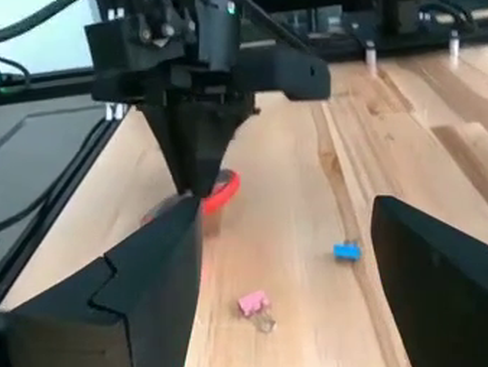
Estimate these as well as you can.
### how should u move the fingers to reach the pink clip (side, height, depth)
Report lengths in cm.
0.9 cm to the left, 12.1 cm down and 11.3 cm forward to get there.

